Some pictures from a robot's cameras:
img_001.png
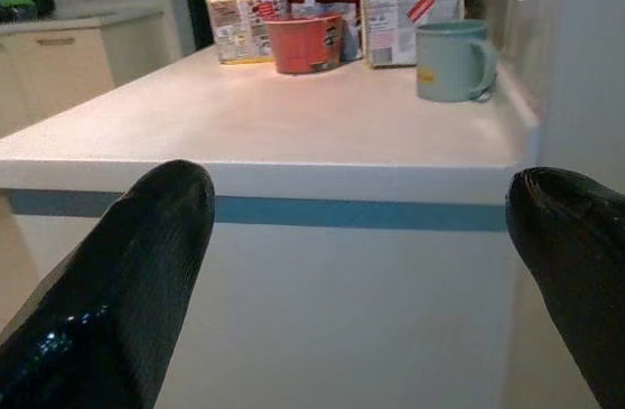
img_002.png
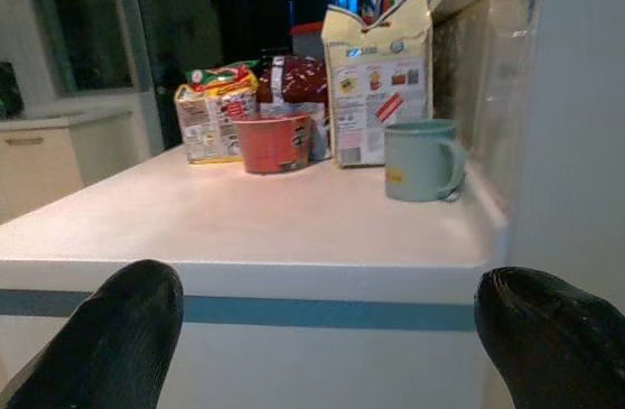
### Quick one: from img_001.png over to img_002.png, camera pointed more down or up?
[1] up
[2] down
1

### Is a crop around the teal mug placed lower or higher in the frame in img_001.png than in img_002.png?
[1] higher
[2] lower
1

